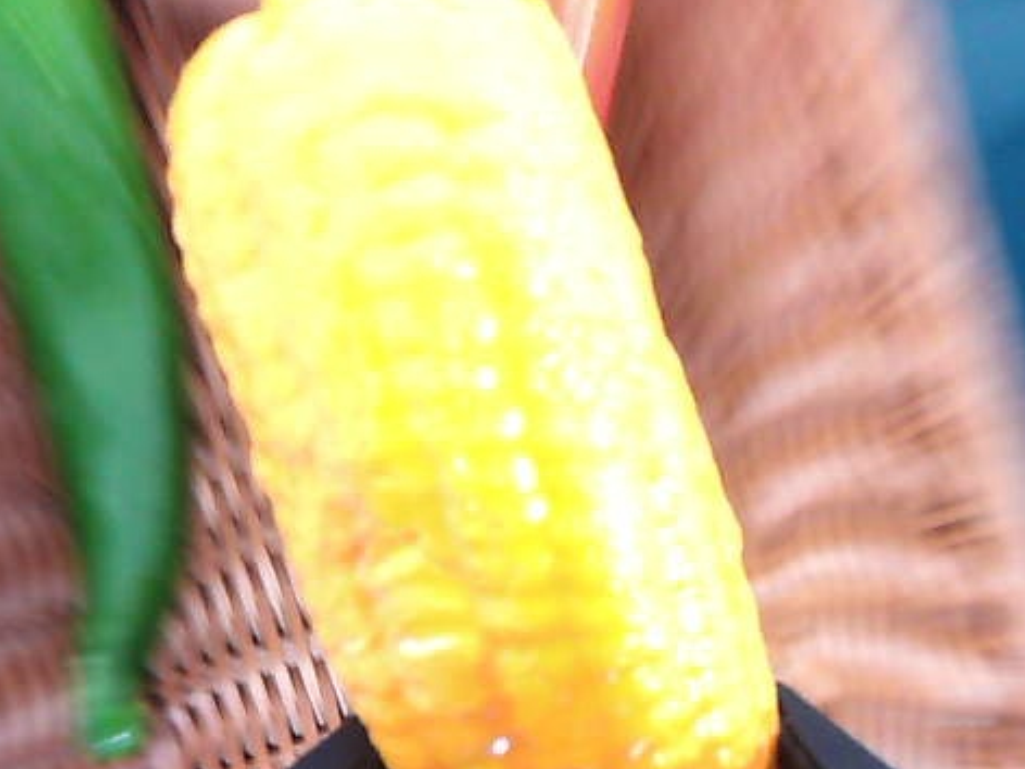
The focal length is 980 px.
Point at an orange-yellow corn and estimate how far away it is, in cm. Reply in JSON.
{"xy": [407, 231], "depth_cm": 7.8}
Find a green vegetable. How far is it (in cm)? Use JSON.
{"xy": [20, 51], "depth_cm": 16.9}
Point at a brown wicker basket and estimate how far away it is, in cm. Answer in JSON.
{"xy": [830, 290], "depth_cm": 18.1}
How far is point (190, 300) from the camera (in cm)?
18.8
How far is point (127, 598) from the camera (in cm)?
18.7
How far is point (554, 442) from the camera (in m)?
0.082
